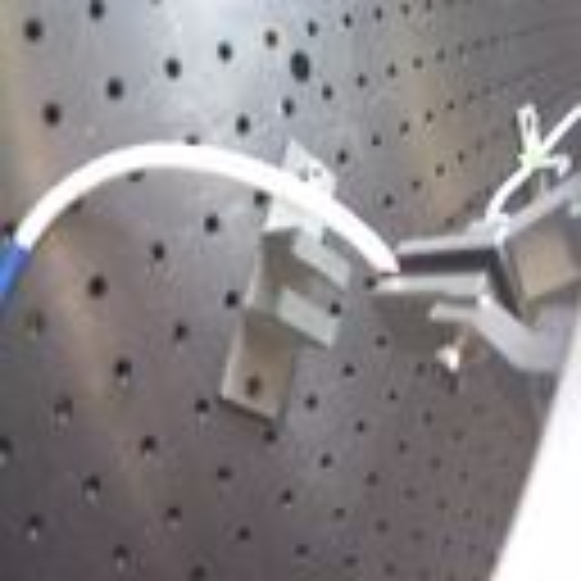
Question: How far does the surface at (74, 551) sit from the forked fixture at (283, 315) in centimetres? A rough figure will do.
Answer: 10 centimetres

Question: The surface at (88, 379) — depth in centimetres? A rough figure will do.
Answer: 16 centimetres

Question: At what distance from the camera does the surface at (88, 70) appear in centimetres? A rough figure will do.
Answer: 16 centimetres

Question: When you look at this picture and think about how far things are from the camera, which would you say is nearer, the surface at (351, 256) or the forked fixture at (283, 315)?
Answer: the forked fixture at (283, 315)

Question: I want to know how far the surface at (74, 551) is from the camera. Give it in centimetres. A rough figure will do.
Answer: 16 centimetres

